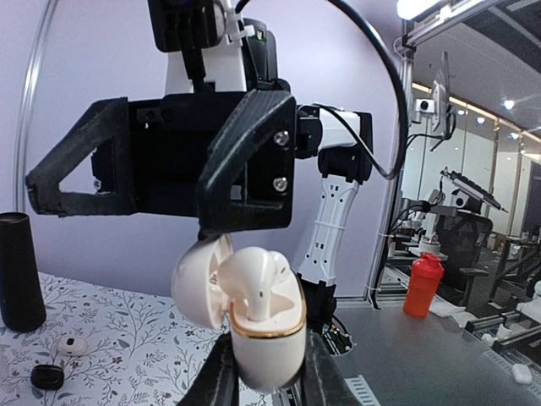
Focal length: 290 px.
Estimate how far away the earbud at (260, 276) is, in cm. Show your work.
Real size ≈ 1.4 cm
Opposite edges: (236, 298), (275, 263)
Apparent size = √((275 − 236)² + (298 − 263)²) = 52 px
Distance from the camera = focal length × real size ÷ apparent size = 290 × 1.4 ÷ 52 = 7.8 cm
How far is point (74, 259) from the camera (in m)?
0.67
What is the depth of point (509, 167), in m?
3.48
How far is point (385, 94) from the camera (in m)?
0.70
